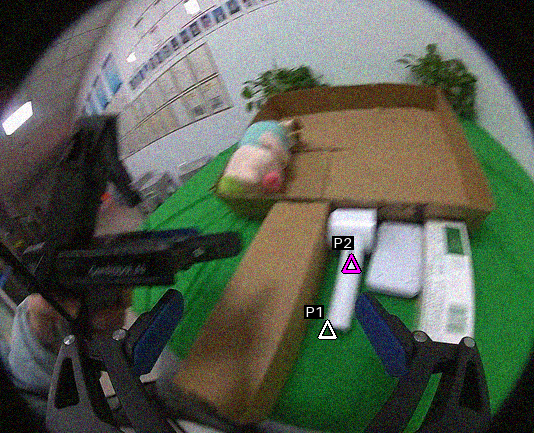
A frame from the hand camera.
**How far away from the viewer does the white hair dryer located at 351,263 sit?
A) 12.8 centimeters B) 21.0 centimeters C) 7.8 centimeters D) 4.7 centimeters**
B

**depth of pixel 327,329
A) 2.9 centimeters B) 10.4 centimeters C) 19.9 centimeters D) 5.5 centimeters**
C

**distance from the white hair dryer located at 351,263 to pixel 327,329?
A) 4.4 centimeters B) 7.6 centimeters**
B

